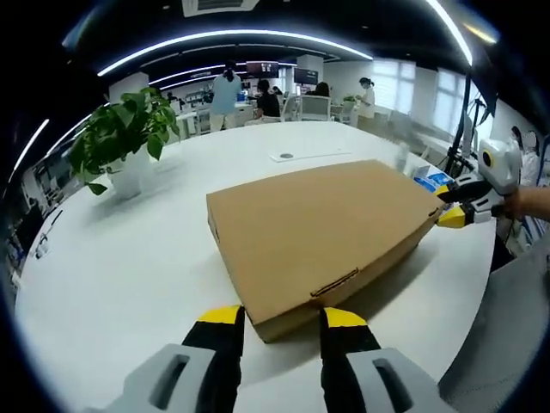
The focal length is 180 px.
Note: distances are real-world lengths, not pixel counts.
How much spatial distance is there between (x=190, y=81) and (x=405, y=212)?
6727mm

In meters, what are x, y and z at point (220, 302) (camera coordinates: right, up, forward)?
(-0.074, -0.092, 0.190)

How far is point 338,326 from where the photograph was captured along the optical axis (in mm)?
83

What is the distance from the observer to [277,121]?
2.296 metres

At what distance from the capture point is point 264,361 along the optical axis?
5.54 inches

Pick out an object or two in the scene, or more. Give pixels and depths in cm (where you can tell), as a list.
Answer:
- white table (120, 284)
- shoe box (322, 232): 13.8 cm

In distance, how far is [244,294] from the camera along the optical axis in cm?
10.2

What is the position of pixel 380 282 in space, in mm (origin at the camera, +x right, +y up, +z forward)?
(128, -77, 206)

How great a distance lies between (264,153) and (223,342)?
554mm

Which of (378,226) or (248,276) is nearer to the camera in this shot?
(248,276)

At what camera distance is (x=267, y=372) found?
132 mm

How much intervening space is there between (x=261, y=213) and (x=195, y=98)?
20.053 ft

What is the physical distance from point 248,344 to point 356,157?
588mm

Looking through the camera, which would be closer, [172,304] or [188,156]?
[172,304]

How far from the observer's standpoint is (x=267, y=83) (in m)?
2.055

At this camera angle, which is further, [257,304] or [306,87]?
[306,87]

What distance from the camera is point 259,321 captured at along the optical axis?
0.090 meters

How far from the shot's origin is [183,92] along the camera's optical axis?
3.952 meters
